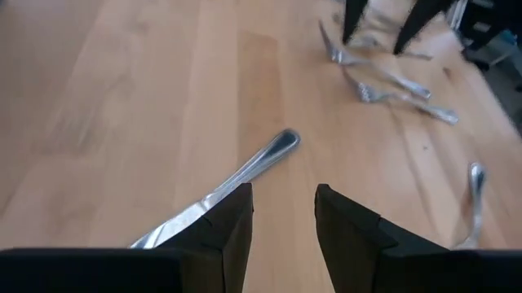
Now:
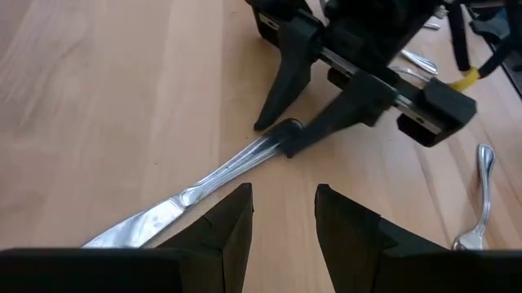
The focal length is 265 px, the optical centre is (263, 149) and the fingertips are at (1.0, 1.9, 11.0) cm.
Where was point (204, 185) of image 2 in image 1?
[221, 191]
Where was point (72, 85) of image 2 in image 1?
[116, 114]
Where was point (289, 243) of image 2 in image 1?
[294, 243]
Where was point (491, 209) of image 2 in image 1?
[482, 226]
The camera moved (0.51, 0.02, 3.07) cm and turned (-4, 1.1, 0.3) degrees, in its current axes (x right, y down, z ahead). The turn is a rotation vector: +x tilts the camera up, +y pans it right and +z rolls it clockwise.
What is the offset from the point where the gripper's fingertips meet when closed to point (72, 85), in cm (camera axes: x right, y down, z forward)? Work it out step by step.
In image 1: (116, 114)
Lens distortion: small
With the camera's turn undone = (116, 114) rotated by (4, -1.1, -0.3) degrees = (107, 95)
Shift in x = 107 − 72 = 35 px
Pixels from centre = 107 − 263 = -156 px
Depth = (focal length × move right − pixels from centre × move ahead) / shift = (265 × 0.51 − (-156) × 3.07) / 35 = (135.15 − (-478.92)) / 35 = 614.07 / 35 = 17.5 cm
Right of the camera ≈ -12.8 cm
Down from the camera ≈ -4.3 cm
Offset = (right, down, depth) − fingertips = (-12.8, -4.3, 17.5) − (1.0, 1.9, 11.0) = (-13.8, -6.2, 6.5) cm
Between the fingers? no
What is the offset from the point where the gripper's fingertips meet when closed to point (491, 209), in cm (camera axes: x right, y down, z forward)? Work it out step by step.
In image 1: (482, 226)
Lens distortion: small
With the camera's turn undone = (482, 226) rotated by (4, -1.1, -0.3) degrees = (470, 204)
Shift in x = 470 − 491 = -21 px
Pixels from centre = 470 − 263 = 207 px
Depth = (focal length × move right − pixels from centre × move ahead) / shift = (265 × 0.51 − 207 × 3.07) / (-21) = (135.15 − 635.49) / (-21) = -500.34 / (-21) = 23.8 cm
Right of the camera ≈ 20.8 cm
Down from the camera ≈ 5.5 cm
Offset = (right, down, depth) − fingertips = (20.8, 5.5, 23.8) − (1.0, 1.9, 11.0) = (19.8, 3.6, 12.8) cm
Between the fingers? no
